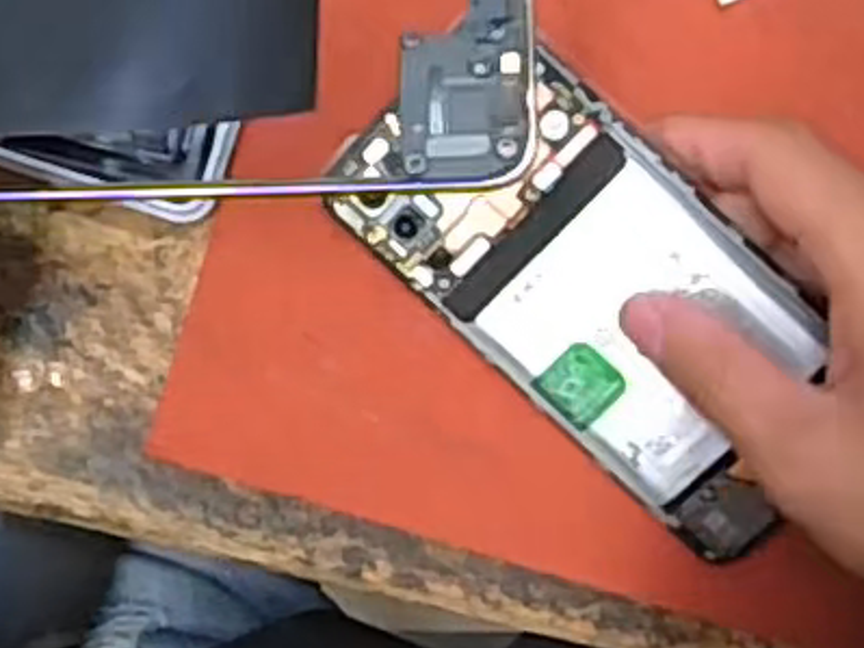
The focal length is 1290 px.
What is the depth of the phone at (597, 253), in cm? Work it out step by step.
Opposite edges: (350, 196), (738, 558)
Actual span across the view ≈ 14.1 cm
Apparent span = √((738 - 350)² + (558 - 196)²) = 531 px
Depth = focal length × actual span / apparent span = 1290 × 14.1 / 531 = 34.3 cm
